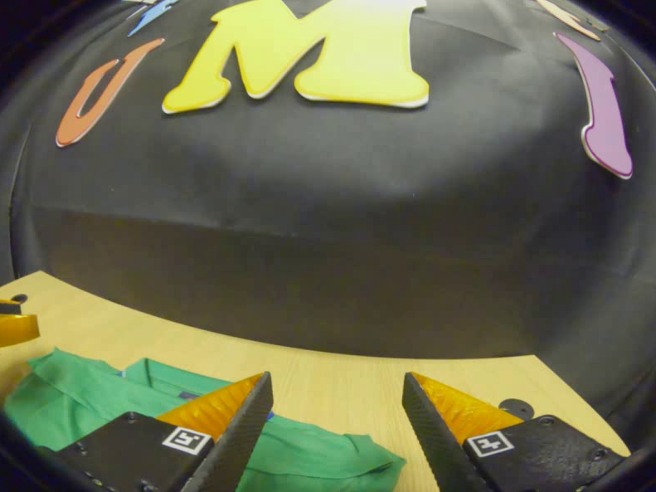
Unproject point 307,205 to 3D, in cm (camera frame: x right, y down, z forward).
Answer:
(-2.1, -4.6, 26.3)

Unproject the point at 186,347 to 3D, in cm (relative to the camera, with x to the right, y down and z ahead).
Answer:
(-19.8, 15.3, 30.3)

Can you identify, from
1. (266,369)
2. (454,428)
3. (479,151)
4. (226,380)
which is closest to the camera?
(454,428)

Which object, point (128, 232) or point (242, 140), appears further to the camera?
point (128, 232)

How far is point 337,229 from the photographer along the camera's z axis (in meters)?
0.266

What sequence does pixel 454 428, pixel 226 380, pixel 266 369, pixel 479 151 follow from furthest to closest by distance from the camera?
pixel 266 369 > pixel 226 380 > pixel 479 151 > pixel 454 428

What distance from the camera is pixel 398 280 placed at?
0.925ft

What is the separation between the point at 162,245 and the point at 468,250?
36.5 cm

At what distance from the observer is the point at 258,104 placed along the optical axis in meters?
0.259

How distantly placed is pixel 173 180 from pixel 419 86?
0.308 meters

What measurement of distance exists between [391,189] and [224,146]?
7.51 inches

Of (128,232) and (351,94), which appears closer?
(351,94)

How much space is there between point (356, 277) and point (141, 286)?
31.8cm

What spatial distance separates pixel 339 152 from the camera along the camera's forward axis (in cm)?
25.3

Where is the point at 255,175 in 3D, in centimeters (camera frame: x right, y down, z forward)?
(-7.7, -8.4, 26.3)

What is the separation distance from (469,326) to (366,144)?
28.3cm

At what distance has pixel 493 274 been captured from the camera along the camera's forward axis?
0.268 m

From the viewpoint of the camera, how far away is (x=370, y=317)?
0.304 m

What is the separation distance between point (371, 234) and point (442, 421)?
21.0cm

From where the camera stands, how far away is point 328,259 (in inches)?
10.96

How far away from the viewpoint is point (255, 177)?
263mm

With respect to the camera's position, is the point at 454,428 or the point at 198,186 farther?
the point at 198,186

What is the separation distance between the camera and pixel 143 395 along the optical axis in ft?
0.598
